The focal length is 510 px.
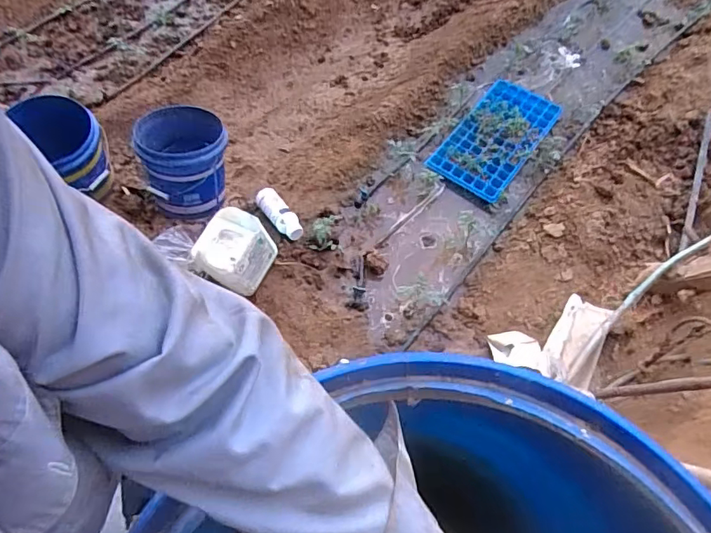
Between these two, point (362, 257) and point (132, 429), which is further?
point (362, 257)

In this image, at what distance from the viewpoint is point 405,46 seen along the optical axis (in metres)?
2.078

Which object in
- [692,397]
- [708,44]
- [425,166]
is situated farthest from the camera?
[708,44]

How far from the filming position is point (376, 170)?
171.8cm

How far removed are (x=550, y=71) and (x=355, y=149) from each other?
847 mm

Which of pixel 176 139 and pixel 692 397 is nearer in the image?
pixel 692 397

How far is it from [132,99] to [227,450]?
1.788m

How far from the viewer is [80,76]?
1876 millimetres

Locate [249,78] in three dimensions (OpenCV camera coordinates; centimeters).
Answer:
(-40.5, -72.0, 195.1)

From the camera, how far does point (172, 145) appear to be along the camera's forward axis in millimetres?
1478

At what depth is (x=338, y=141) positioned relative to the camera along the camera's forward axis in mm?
1763

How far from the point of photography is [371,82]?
1985 millimetres

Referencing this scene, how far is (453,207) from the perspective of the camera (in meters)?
1.685

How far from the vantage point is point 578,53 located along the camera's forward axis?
2001 millimetres

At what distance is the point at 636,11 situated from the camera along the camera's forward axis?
2104 millimetres

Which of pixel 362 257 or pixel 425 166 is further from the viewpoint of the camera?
pixel 425 166

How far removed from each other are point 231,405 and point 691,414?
1418mm

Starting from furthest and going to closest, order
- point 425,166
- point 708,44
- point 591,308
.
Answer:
point 708,44 → point 425,166 → point 591,308

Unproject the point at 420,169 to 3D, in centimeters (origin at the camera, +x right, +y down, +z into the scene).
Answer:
(22.0, -32.8, 172.5)

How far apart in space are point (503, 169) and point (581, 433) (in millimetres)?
1411

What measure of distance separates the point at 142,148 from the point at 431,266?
3.005ft

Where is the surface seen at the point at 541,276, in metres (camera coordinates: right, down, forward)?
(0.572, 0.032, 1.571)

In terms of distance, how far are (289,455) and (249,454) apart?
2.5cm
